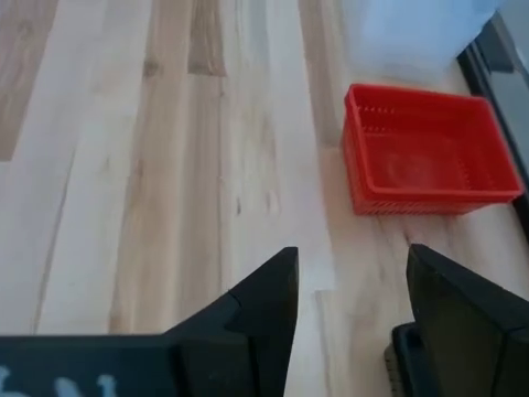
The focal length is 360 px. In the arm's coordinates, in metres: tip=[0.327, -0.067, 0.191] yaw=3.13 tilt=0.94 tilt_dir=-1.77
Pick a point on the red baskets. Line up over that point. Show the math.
Red baskets: at (424, 148)
Where the gripper would land: (268, 359)
Gap right in the image ≈ 0.153 m
Gap up in the image ≈ 0.220 m
Image right, in the arm's axes = (cos(yaw), sin(yaw)) = (cos(3.13), sin(3.13)) = (-1.000, 0.012)
Image up, in the arm's axes = (-sin(yaw), cos(yaw)) = (-0.012, -1.000)
Move = gap right × image right + gap up × image up = 0.153 × (-1.000, 0.012) + 0.220 × (-0.012, -1.000) = (-0.156, -0.218) m
Target = tip + move = (0.327, -0.067) + (-0.156, -0.218) = (0.171, -0.285) m
Length of the move = √((-0.156)² + (-0.218)²) = 0.268 m
Lined up before the move (within 0.02 m)? 0.268 ≥ 0.02, so no
